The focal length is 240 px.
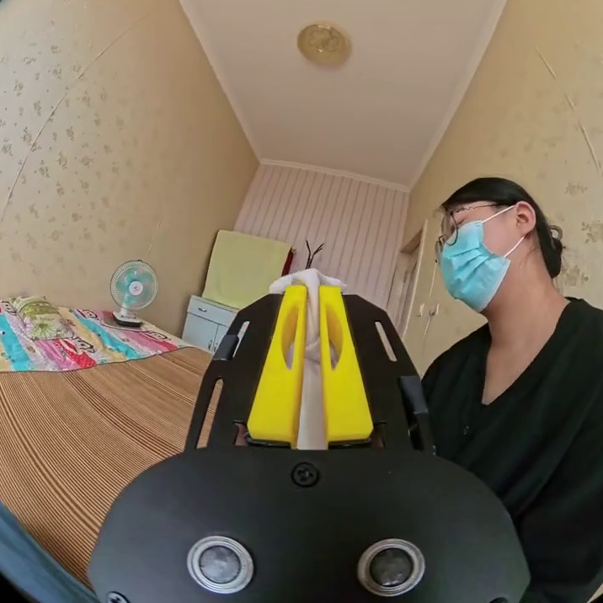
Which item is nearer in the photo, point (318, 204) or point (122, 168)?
point (122, 168)

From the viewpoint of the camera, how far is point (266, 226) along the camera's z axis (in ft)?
10.546

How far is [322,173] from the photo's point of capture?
320.2 cm

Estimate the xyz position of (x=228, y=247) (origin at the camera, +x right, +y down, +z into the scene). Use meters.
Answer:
(-0.936, -0.681, 2.909)

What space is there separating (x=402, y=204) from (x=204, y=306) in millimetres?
3025

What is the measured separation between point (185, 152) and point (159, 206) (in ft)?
2.010

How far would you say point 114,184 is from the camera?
1384 millimetres

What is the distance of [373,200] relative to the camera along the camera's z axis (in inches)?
122.17

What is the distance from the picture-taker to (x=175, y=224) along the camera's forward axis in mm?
2224

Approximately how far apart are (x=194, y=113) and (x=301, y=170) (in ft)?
5.966

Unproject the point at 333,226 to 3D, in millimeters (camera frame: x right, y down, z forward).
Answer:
(427, -1017, 3127)

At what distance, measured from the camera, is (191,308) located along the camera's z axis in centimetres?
276.3

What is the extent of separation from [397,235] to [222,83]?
9.555 ft

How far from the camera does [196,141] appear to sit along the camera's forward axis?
6.566 ft

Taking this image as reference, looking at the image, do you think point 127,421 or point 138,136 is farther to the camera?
point 138,136

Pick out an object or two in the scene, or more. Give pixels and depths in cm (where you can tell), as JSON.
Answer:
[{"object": "person", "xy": [550, 416]}, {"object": "small fan", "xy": [135, 290], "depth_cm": 163.6}, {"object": "white long sleeve", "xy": [313, 382]}, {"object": "pale cabinet", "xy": [205, 321], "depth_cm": 274.3}, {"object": "round ceiling lamp", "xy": [322, 44]}, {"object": "yellow-green cloth", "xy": [245, 269], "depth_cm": 287.3}]

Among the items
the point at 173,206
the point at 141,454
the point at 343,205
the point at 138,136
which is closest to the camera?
the point at 141,454

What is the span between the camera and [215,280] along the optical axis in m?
2.899
